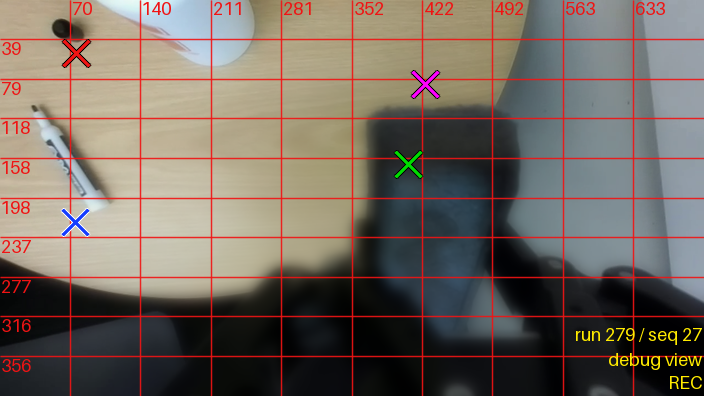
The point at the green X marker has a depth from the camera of 12 cm.
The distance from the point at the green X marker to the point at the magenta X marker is 37 cm.
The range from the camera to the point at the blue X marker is 43 cm.
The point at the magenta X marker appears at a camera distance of 46 cm.
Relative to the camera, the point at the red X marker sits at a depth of 41 cm.
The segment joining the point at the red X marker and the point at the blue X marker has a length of 18 cm.
